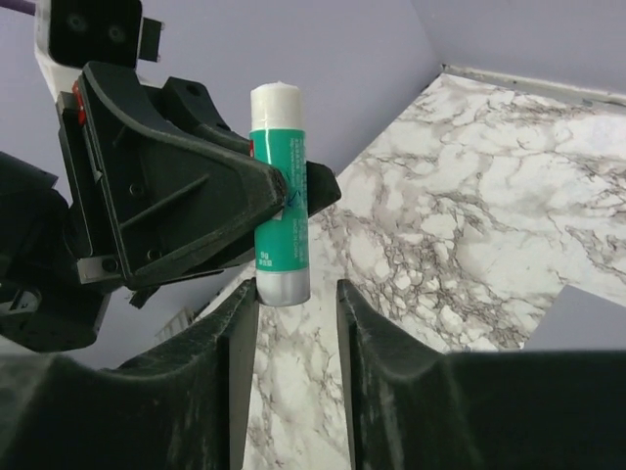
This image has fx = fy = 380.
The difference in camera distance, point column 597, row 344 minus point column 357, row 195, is -0.330 m.
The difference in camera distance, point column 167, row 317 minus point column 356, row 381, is 0.732 m.
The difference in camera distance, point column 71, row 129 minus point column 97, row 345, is -0.617 m.
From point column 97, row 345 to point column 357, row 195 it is 0.615 m.
